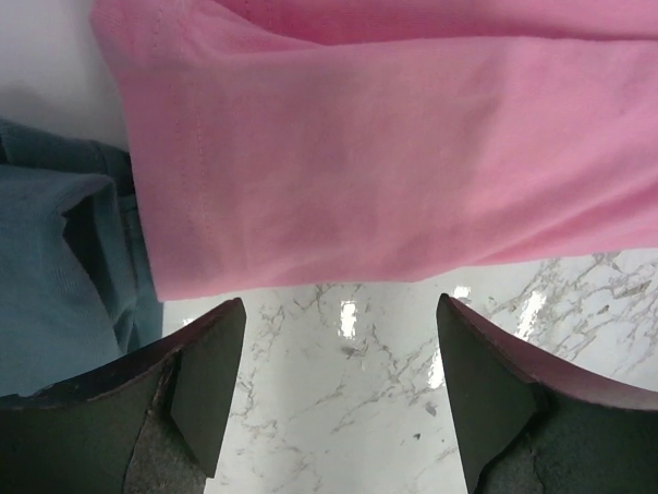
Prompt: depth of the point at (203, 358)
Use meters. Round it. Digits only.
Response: 0.11

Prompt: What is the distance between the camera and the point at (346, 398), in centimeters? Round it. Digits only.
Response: 25

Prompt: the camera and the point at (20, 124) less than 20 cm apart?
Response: yes

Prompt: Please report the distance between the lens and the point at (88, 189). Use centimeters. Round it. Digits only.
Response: 12

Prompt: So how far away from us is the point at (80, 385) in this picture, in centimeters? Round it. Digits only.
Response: 8

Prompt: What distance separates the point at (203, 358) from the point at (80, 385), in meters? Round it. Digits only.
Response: 0.03

